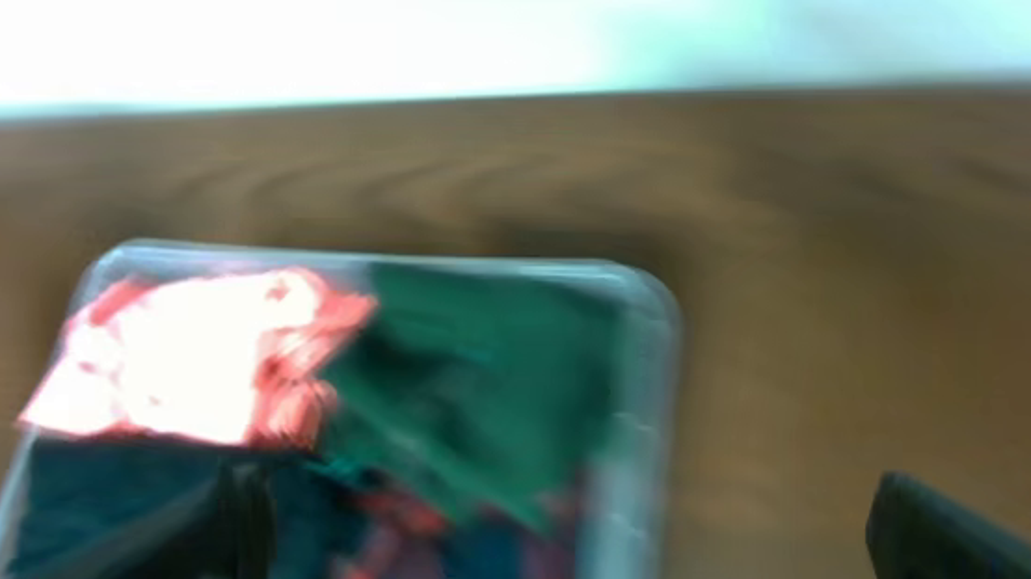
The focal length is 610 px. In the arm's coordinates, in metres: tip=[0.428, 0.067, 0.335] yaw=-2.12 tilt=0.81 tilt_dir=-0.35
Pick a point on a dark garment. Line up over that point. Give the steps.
Dark garment: at (101, 483)
Where the gripper would land: (672, 523)
Offset right in the image ~ -0.328 m
Offset up in the image ~ 0.017 m
Image right, in the arm's axes = (cos(yaw), sin(yaw)) = (cos(-2.12), sin(-2.12)) = (-0.522, -0.853)
Image up, in the arm's axes = (-sin(yaw), cos(yaw)) = (0.853, -0.522)
Move = offset right * image right + offset up * image up = -0.328 * (-0.522, -0.853) + 0.017 * (0.853, -0.522) = (0.186, 0.271) m
Goal = tip + move = (0.428, 0.067) + (0.186, 0.271) = (0.614, 0.338) m
Length of the move = sqrt(0.186**2 + 0.271**2) = 0.329 m
Already lined up (within 0.02 m)? 0.329 >= 0.02, so no
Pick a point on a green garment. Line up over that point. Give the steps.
Green garment: at (469, 378)
Where the gripper would land: (672, 523)
Offset right in the image ~ -0.102 m
Offset up in the image ~ 0.075 m
Image right, in the arm's axes = (cos(yaw), sin(yaw)) = (cos(-2.12), sin(-2.12)) = (-0.522, -0.853)
Image up, in the arm's axes = (-sin(yaw), cos(yaw)) = (0.853, -0.522)
Move = offset right * image right + offset up * image up = -0.102 * (-0.522, -0.853) + 0.075 * (0.853, -0.522) = (0.117, 0.048) m
Goal = tip + move = (0.428, 0.067) + (0.117, 0.048) = (0.545, 0.115) m
Length of the move = sqrt(0.117**2 + 0.048**2) = 0.126 m
Already lined up (within 0.02 m)? 0.126 >= 0.02, so no
